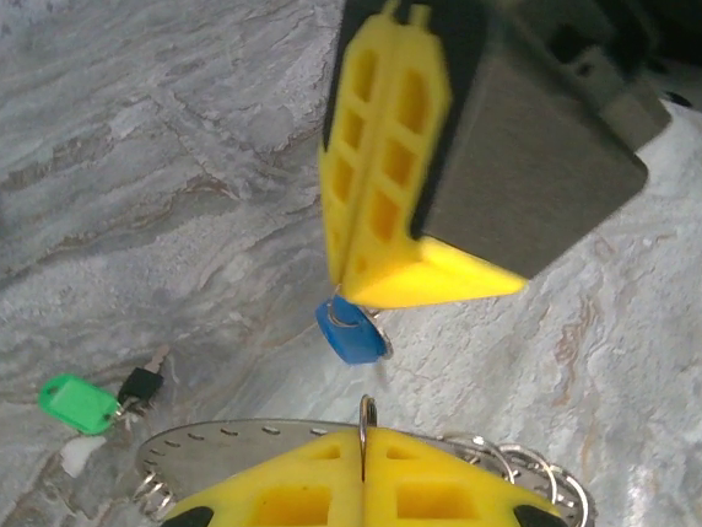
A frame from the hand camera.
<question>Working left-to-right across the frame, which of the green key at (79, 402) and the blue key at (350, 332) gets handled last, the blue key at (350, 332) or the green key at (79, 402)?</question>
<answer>the blue key</answer>
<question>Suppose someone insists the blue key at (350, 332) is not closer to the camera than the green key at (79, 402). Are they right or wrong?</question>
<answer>wrong</answer>
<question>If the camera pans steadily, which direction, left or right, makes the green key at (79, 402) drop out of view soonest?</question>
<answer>right</answer>
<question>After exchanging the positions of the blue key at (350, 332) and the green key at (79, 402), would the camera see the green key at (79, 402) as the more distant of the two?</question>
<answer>no</answer>
